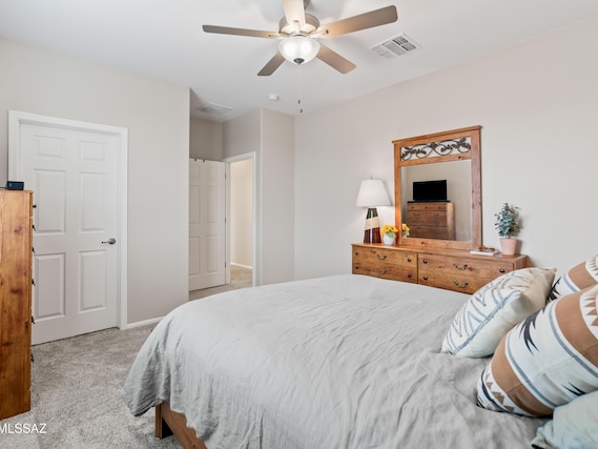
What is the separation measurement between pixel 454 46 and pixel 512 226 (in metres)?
1.67

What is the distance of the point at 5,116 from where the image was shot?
273cm

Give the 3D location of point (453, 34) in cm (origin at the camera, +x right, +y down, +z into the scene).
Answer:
(127, -157, 275)

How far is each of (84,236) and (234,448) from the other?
290cm

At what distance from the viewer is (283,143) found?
4886 millimetres

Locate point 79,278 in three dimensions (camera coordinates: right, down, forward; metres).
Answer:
(-2.16, 0.53, 3.20)

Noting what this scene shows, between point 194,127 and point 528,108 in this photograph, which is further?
point 194,127

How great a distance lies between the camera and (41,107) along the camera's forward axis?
289cm

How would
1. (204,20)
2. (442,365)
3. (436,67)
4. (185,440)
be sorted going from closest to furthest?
(442,365) < (185,440) < (204,20) < (436,67)

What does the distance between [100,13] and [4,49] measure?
1062 millimetres

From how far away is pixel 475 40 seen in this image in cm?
285

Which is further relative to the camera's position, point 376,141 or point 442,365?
point 376,141

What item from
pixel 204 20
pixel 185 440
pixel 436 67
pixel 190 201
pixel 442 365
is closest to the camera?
pixel 442 365

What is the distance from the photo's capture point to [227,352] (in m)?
1.27

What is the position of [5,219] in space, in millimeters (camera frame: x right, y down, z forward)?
(-1734, -31, 1911)

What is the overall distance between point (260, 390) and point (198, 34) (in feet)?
9.05

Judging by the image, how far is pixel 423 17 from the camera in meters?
2.51

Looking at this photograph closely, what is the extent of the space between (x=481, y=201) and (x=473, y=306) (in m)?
2.35

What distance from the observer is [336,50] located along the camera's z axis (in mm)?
3041

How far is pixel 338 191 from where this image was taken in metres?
4.44

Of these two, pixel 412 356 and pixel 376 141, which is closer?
pixel 412 356

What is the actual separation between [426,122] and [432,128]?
107 mm

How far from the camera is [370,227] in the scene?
3844 mm
